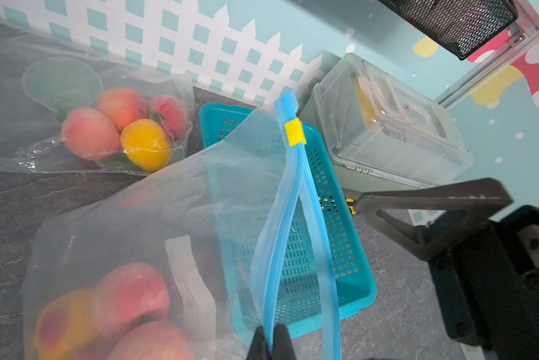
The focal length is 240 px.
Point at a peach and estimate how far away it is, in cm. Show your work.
Position in the image: (120, 103)
Edges: (108, 91), (136, 120)
Span in the image = √((136 − 108)² + (120 − 91)²) = 40 px
Actual span ≈ 6.3 cm
Distance from the camera = focal length × actual span / span in the image = 240 × 6.3 / 40 = 37.8 cm
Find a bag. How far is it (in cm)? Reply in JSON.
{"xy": [44, 103], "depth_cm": 37.1}
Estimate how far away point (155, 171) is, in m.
0.38
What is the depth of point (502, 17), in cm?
38.0
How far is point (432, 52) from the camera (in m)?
0.64
